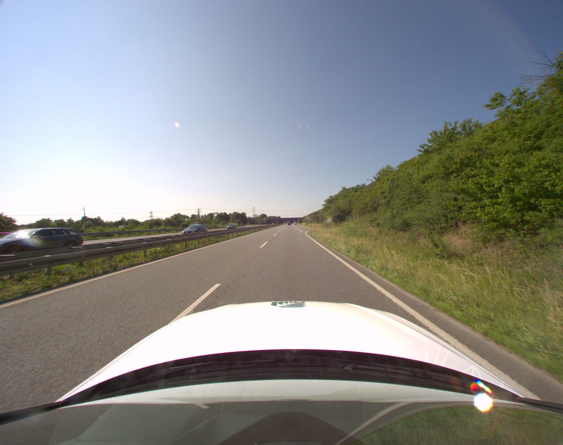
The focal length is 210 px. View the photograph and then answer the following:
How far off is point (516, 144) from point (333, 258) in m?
7.22

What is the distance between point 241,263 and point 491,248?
8.29 meters

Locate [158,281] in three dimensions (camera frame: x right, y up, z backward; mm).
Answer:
(-3399, -1592, -5616)

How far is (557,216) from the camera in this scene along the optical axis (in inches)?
227

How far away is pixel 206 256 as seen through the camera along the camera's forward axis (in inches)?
395

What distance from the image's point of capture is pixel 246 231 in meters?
34.0

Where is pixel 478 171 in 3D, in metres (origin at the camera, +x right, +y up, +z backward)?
(7.57, 1.94, -8.26)

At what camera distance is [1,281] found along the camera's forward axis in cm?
590

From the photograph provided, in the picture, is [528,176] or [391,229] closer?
[528,176]

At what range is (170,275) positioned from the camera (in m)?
6.25

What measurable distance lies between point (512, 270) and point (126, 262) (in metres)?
12.2

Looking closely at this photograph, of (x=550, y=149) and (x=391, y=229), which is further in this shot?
(x=391, y=229)

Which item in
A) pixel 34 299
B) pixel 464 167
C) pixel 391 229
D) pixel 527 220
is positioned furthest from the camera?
pixel 391 229

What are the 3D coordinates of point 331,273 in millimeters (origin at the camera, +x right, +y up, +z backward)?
(1356, -1527, -6233)

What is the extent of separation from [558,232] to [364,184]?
3390cm

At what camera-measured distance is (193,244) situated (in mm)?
15279

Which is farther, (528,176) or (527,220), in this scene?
(528,176)

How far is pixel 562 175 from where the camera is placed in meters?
5.20

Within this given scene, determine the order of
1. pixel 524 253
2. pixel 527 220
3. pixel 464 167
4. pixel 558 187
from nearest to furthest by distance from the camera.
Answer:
pixel 524 253
pixel 558 187
pixel 527 220
pixel 464 167

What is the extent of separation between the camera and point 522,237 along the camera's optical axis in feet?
19.2

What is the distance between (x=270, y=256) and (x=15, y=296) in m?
7.31

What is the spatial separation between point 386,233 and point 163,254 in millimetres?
13107

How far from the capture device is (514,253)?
5884mm
